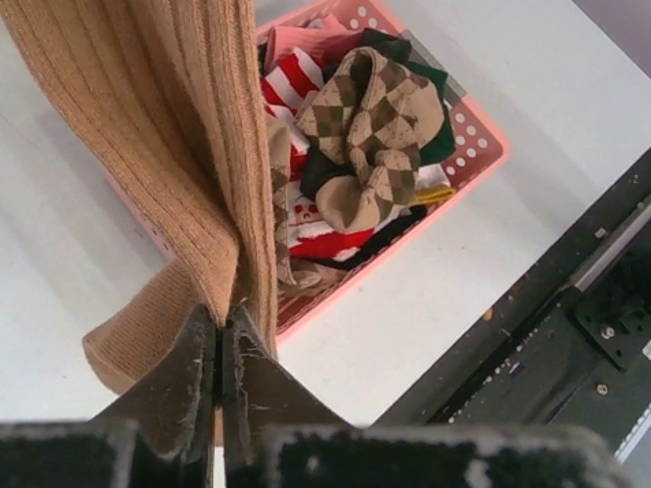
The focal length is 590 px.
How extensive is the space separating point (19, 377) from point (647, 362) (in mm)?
554

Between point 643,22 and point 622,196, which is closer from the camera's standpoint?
point 622,196

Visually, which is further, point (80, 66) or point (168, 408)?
point (80, 66)

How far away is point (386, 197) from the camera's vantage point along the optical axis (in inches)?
16.71

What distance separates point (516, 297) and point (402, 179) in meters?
0.218

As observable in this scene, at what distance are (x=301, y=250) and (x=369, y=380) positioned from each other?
0.130m

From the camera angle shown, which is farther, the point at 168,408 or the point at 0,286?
the point at 0,286

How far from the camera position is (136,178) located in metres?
0.124

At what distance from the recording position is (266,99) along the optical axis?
18.75 inches

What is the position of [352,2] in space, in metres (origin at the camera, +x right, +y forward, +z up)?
(0.022, 0.542, 0.219)

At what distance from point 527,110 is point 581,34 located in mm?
162

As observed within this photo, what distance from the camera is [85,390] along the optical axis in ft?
1.325

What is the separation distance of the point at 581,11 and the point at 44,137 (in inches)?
26.25

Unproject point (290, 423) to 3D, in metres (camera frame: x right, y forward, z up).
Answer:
(-0.005, 0.078, -0.024)

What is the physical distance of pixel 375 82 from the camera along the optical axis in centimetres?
43.6

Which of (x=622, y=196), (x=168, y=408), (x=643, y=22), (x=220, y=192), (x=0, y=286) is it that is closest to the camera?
(x=168, y=408)

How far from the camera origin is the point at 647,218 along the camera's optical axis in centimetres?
68.3

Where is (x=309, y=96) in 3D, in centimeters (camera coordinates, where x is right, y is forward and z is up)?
(-1.4, 45.9, 11.4)

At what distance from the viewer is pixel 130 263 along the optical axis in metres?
0.450

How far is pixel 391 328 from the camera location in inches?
20.45

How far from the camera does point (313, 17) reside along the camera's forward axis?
0.522 meters

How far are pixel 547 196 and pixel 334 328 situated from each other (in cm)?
28.9

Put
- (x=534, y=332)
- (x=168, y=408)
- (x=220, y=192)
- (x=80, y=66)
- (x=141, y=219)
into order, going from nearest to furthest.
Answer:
1. (x=168, y=408)
2. (x=80, y=66)
3. (x=220, y=192)
4. (x=141, y=219)
5. (x=534, y=332)
